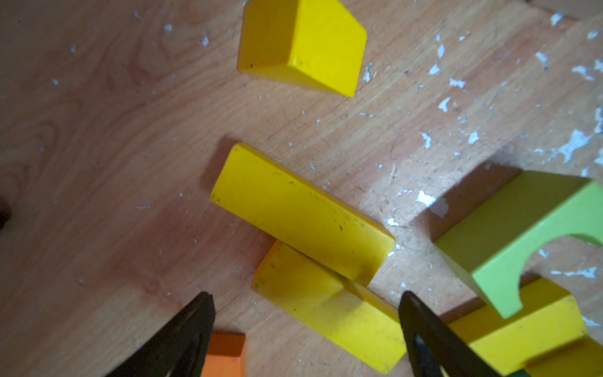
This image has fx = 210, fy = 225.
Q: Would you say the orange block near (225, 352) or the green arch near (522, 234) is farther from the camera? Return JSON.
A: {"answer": "orange block"}
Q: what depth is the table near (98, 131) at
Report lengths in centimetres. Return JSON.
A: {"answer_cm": 10.9}
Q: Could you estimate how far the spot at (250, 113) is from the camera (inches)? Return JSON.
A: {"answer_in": 4.2}
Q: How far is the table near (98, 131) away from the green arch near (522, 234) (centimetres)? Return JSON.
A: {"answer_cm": 20.4}
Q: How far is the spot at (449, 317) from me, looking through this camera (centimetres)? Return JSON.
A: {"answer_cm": 12.9}
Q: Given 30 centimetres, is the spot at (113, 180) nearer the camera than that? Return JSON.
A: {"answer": true}
